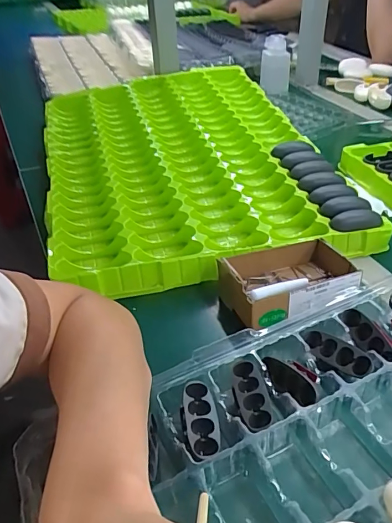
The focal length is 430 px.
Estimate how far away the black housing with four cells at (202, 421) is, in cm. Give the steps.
Opposite edges: (192, 381), (207, 459)
Real size ≈ 5.7 cm
Size in pixels = √((207 − 192)² + (459 − 381)²) = 79 px
Distance from the camera = focal length × real size ÷ size in pixels = 430 × 5.7 ÷ 79 = 31.0 cm
